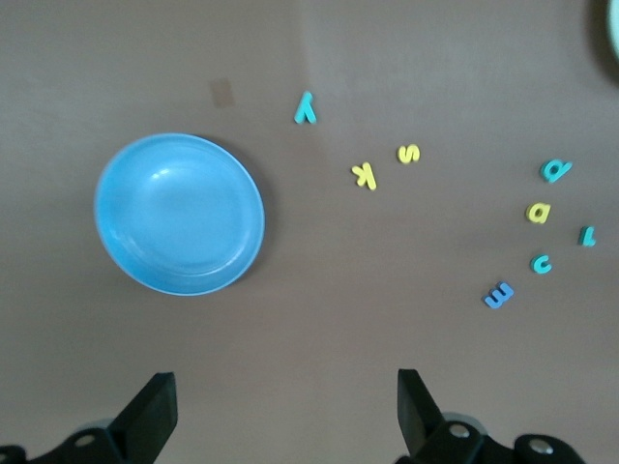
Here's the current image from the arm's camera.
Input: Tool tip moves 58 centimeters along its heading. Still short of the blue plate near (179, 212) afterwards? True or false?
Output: false
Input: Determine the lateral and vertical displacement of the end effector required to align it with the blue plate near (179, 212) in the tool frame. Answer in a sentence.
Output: Pointing the fingers straight at the blue plate near (179, 212) calls for a shift of 15.4 centimeters left and 6.6 centimeters up.
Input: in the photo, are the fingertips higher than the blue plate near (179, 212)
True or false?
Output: False.
